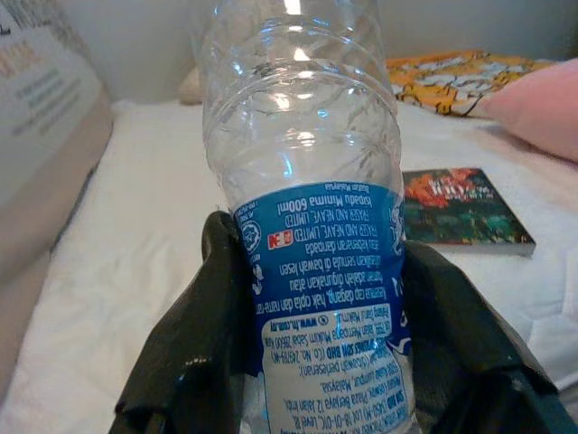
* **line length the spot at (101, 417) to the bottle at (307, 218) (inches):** 11
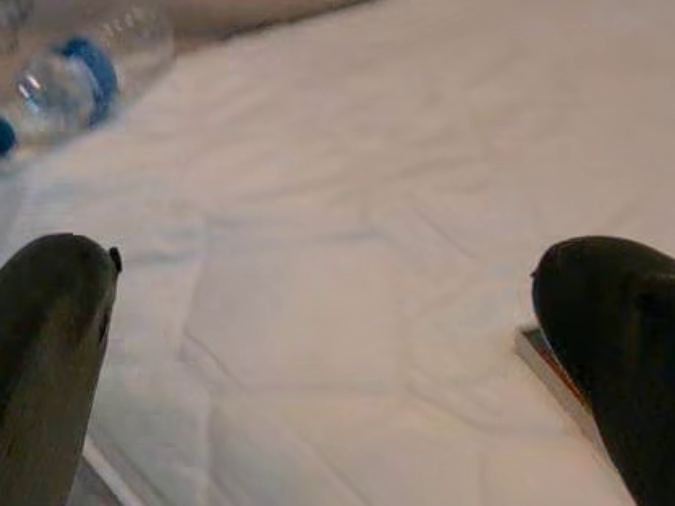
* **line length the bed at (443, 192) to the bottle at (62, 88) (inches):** 11
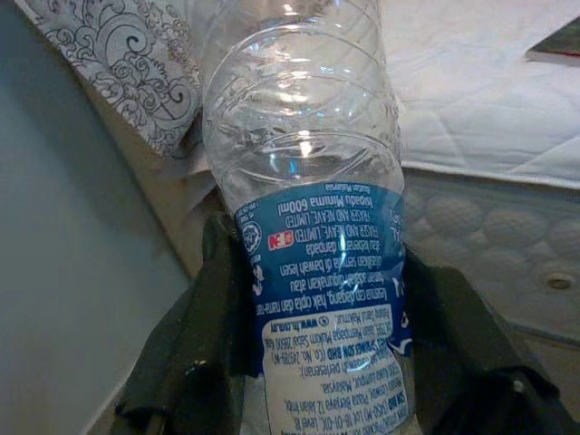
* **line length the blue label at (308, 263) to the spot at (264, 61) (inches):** 2
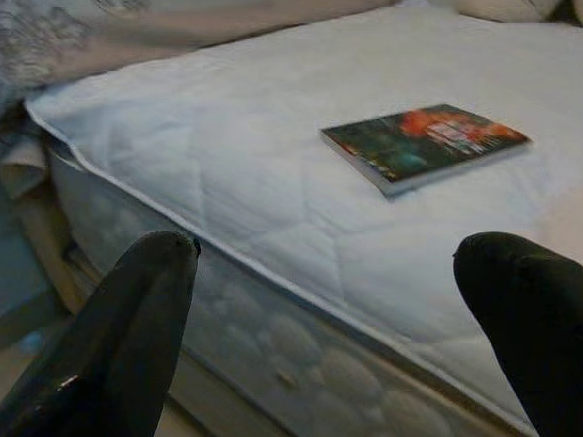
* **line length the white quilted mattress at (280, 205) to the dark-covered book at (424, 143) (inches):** 7
